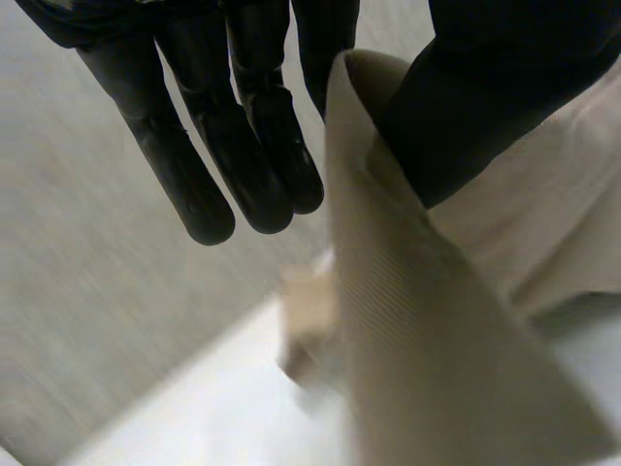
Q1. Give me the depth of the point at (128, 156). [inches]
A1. Approximately 25.2 in.

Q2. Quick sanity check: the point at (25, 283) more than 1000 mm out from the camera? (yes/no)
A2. No.

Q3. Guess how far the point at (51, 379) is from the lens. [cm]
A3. Approximately 61.8 cm.

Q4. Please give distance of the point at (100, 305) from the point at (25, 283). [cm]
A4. Approximately 11.2 cm.

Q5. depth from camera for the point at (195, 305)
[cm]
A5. Approximately 69.8 cm.

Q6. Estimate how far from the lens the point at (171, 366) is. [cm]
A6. Approximately 68.8 cm.

